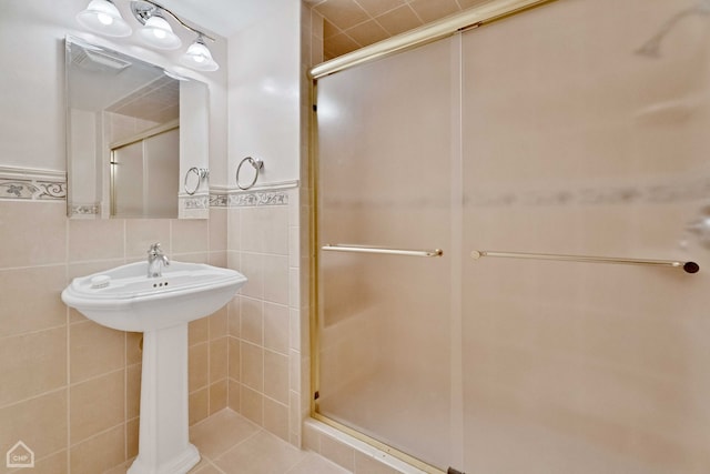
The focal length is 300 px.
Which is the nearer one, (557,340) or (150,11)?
(557,340)

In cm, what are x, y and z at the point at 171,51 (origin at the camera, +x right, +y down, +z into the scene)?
(-91, -91, 148)

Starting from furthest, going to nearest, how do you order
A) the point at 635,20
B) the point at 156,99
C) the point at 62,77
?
the point at 156,99, the point at 62,77, the point at 635,20

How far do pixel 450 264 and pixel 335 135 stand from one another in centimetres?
80

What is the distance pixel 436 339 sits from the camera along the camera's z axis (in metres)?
1.20

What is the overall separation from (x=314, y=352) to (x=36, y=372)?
1042 millimetres

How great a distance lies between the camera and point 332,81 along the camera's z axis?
1437 millimetres

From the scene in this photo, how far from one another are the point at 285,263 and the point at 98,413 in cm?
98

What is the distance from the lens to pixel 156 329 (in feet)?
3.61

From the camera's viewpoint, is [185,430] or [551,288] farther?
[185,430]

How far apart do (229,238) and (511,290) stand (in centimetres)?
145

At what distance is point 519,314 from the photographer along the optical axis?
1.05 metres

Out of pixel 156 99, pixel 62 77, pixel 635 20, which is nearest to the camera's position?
pixel 635 20

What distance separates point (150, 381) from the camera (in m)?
1.20

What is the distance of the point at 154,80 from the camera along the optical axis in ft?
4.64

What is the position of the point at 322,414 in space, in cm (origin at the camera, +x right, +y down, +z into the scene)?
(-16, 88, 147)

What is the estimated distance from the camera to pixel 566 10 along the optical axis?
96 cm

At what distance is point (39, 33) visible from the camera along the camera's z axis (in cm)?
110

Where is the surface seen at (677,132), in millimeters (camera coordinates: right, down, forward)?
(896, -290, 831)

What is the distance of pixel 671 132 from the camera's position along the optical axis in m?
0.84

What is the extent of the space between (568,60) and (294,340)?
60.1 inches

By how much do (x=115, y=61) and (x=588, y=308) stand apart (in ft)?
6.75
